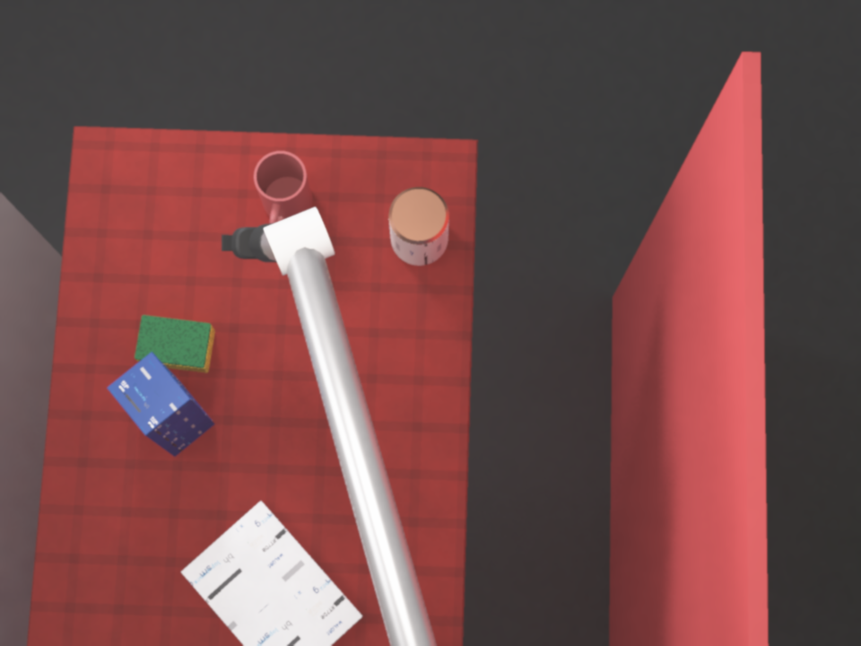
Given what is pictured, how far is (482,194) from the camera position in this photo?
288.2 centimetres

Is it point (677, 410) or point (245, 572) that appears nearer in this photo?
point (245, 572)

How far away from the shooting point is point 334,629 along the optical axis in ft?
5.89

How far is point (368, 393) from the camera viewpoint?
187.6 centimetres

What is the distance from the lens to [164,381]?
1.68 m

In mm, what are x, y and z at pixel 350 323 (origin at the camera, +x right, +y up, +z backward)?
(-103, -1, -1895)

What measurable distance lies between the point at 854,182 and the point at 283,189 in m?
1.40

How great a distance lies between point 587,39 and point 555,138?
220 mm

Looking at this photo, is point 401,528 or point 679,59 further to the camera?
point 679,59

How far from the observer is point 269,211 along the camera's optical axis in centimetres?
189.2

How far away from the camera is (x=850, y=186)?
2886 mm

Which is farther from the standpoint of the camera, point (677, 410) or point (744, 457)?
point (677, 410)

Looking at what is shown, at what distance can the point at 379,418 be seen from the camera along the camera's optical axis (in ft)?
6.13

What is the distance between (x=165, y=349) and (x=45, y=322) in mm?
810

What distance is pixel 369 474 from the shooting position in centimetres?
148.4

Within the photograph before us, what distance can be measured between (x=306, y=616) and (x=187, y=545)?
17.4cm

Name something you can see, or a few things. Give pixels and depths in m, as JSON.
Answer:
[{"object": "box", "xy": [160, 405], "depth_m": 1.673}, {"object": "mug", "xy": [282, 183], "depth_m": 1.930}]

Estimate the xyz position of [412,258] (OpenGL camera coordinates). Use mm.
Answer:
(-23, 82, -1877)
